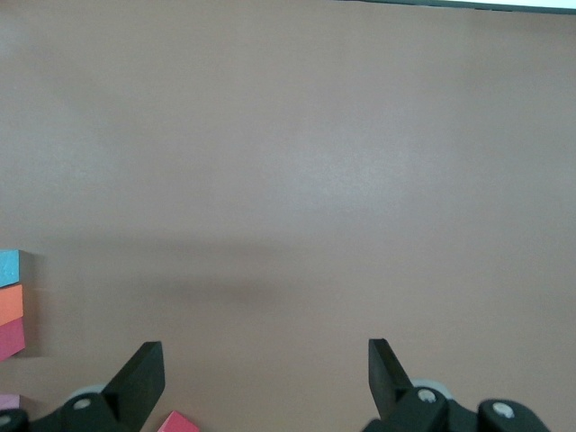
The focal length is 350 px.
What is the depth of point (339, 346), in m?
0.635
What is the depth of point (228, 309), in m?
0.633
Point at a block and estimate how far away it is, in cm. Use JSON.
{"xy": [9, 256], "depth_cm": 61.2}
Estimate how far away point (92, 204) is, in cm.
62.5
